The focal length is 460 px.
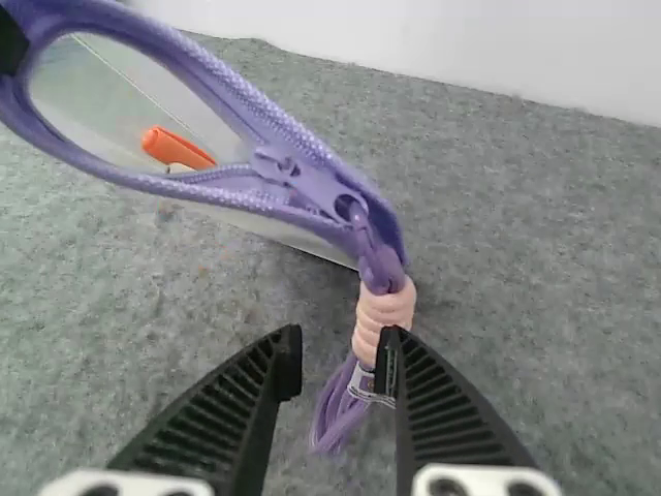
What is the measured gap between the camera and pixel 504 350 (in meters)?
0.271

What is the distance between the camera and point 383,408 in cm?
25.1

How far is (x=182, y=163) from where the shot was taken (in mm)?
209

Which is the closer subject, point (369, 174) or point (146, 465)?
point (146, 465)

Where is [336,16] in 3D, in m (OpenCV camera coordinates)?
(-0.004, -0.226, 0.455)

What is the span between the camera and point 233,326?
0.284 m

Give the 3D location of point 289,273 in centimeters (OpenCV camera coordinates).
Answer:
(-3.4, 1.6, 30.8)

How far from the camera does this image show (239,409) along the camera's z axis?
9.2cm

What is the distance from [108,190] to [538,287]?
319mm

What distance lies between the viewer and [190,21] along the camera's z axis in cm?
53.0

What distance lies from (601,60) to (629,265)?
189 millimetres

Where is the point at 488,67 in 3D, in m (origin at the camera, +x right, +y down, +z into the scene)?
(0.136, -0.166, 0.430)

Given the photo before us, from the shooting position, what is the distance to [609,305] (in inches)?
11.40

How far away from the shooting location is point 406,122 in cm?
41.1

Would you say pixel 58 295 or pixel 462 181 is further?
pixel 462 181

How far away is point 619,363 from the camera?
26.6cm

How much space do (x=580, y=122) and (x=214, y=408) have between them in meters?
0.417

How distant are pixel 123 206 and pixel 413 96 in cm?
27.0

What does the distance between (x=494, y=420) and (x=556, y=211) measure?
286 millimetres

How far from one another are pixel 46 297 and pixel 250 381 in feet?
0.862

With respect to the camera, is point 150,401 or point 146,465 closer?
point 146,465

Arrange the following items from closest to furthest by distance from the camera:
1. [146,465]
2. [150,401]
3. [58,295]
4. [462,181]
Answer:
[146,465] → [150,401] → [58,295] → [462,181]

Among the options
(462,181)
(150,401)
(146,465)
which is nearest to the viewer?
(146,465)
